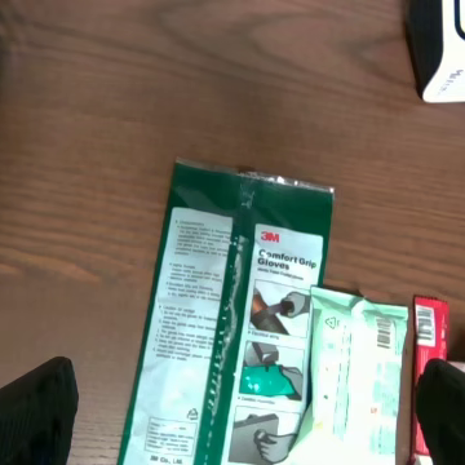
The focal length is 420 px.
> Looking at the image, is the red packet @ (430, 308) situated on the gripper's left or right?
right
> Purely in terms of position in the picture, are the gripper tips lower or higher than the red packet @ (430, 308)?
lower
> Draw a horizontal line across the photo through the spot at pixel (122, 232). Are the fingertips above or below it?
below
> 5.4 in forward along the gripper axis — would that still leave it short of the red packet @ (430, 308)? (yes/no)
yes
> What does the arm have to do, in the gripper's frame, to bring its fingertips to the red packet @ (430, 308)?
right 6.3 in, then down 5.6 in, then forward 8.7 in
